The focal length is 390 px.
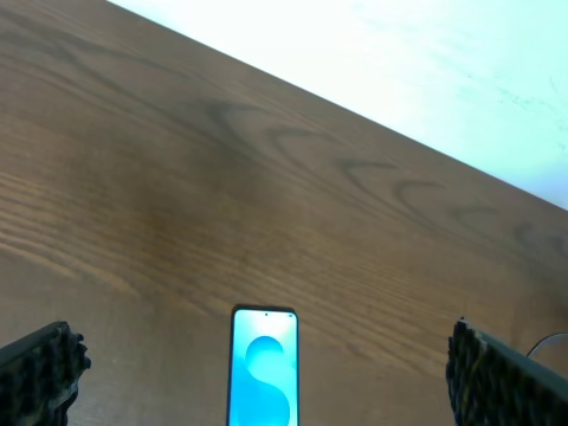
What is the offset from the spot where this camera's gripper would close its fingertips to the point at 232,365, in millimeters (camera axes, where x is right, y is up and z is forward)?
(-48, -121, 295)

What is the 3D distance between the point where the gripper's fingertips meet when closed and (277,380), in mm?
332

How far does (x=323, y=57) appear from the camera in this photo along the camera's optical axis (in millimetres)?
514

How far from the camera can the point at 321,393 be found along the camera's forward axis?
1.378 ft

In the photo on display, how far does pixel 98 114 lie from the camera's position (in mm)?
433

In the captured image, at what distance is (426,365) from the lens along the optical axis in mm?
485

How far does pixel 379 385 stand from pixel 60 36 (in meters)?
0.562

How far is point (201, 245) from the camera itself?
426mm

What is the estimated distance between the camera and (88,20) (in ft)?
1.548

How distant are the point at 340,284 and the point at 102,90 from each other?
36.9 centimetres

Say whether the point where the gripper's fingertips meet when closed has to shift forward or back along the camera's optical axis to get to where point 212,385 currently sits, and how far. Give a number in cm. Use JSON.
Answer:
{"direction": "forward", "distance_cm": 28.5}

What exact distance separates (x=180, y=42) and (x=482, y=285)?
551mm

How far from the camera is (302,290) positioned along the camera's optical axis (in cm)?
45.5

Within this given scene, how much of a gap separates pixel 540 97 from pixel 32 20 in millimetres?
647

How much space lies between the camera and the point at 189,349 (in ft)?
1.255

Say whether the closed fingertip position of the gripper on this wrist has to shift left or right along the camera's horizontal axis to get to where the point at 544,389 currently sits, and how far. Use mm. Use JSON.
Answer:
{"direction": "right", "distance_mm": 49}

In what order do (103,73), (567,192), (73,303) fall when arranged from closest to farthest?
(73,303), (103,73), (567,192)

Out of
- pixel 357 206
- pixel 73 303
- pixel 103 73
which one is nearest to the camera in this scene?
pixel 73 303

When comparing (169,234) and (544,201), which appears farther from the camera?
(544,201)

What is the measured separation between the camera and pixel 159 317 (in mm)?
382

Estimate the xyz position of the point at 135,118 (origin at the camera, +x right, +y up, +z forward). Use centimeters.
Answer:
(-17.7, 11.2, 44.9)

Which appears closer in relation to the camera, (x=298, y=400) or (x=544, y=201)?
(x=298, y=400)

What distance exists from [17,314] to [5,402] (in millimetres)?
335

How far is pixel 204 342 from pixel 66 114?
29.3 centimetres

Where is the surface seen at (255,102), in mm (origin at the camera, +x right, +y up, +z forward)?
(-40, 152, 527)

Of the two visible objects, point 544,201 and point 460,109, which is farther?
point 544,201

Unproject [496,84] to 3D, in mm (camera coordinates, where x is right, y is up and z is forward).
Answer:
(277, 168, 510)
